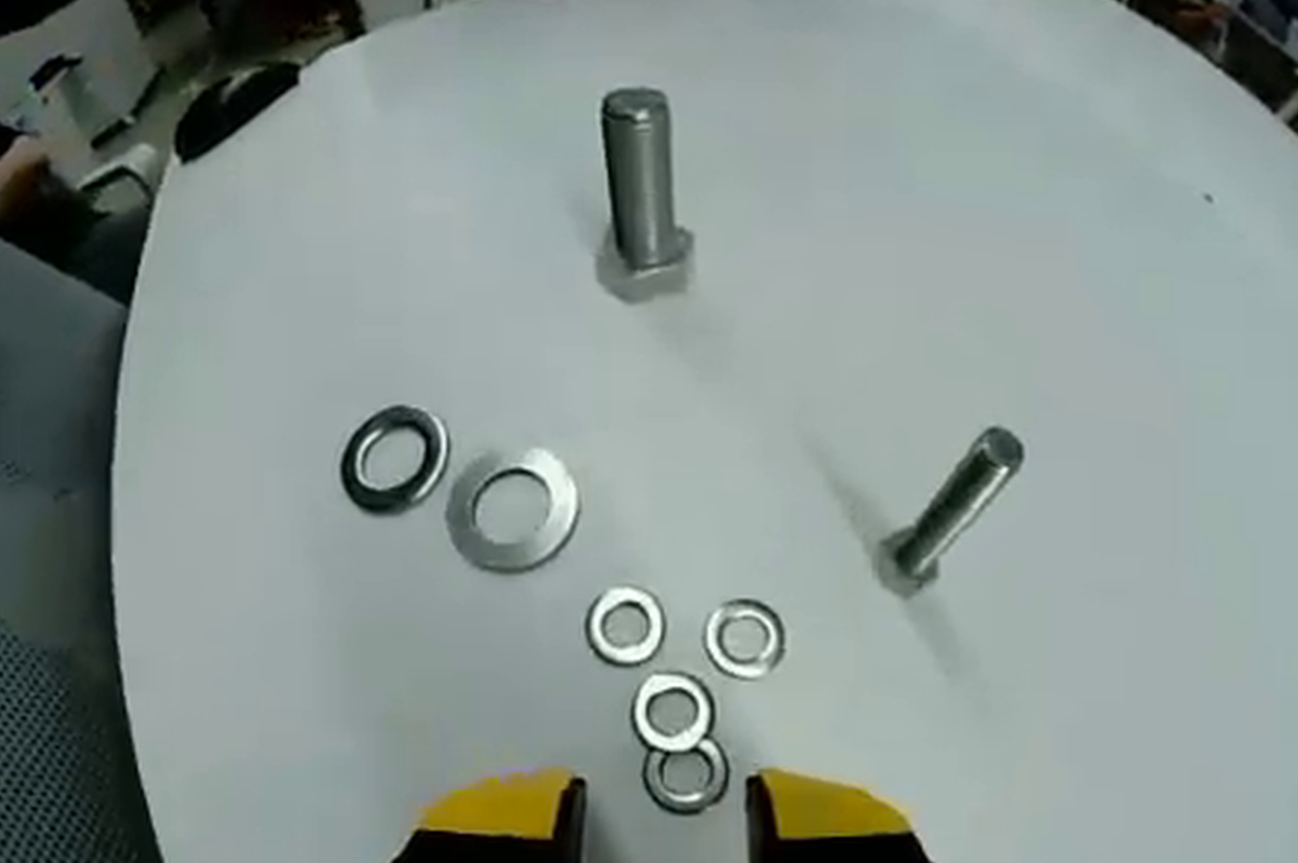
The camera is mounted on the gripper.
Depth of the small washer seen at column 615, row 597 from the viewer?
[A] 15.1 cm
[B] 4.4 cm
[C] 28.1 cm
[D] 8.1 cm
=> [A]
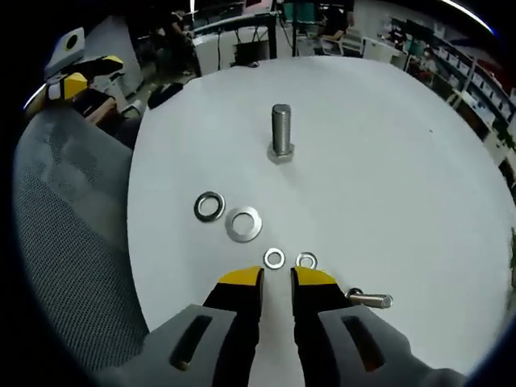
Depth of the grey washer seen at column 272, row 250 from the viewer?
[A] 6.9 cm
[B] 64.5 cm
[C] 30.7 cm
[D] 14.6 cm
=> [D]
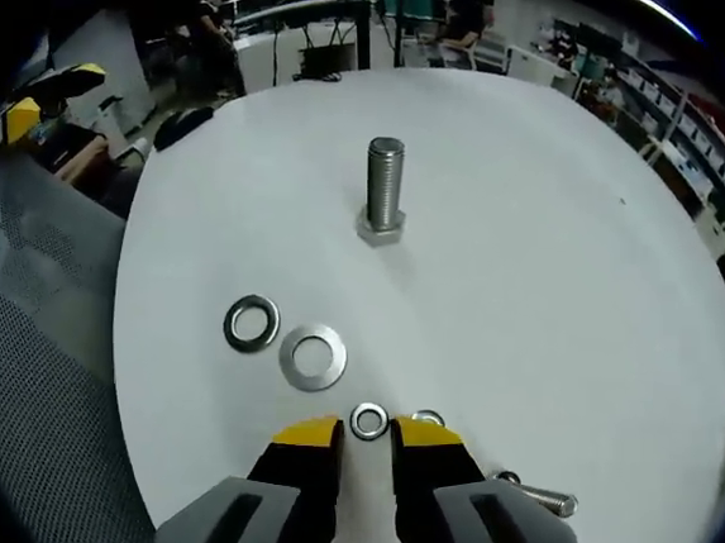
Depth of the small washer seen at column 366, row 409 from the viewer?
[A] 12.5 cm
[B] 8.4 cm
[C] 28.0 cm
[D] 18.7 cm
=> [A]
